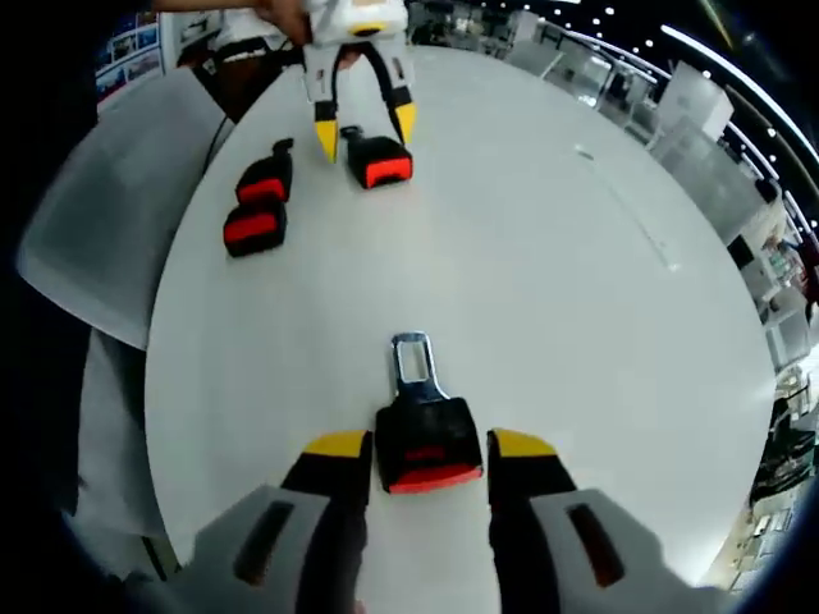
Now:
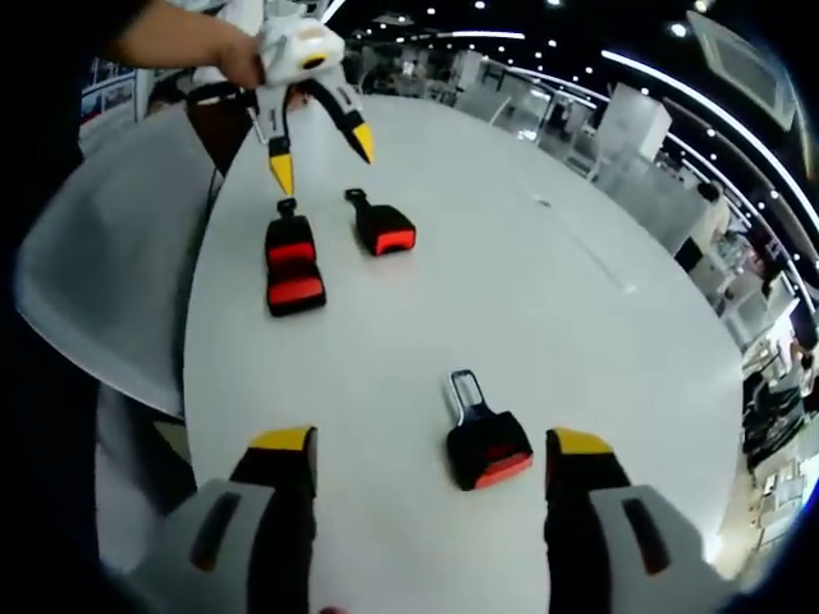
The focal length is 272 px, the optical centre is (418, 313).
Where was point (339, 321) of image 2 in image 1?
[295, 263]
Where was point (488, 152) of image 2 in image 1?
[531, 101]
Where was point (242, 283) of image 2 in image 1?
[220, 223]
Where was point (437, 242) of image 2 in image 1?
[439, 179]
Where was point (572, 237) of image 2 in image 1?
[616, 196]
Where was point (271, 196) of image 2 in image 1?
[273, 137]
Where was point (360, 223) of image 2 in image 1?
[350, 155]
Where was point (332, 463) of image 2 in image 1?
[250, 418]
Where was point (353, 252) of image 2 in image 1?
[342, 185]
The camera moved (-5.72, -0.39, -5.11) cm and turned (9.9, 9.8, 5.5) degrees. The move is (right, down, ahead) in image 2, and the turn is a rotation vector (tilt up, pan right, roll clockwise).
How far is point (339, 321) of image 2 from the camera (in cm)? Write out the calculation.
Match in image 1: (295, 263)
Lens distortion: too large to triangulate
Estimated depth ≈ 22.3 cm
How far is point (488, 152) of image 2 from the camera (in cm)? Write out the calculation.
Match in image 1: (531, 101)
Lens distortion: too large to triangulate
Estimated depth ≈ 69.1 cm
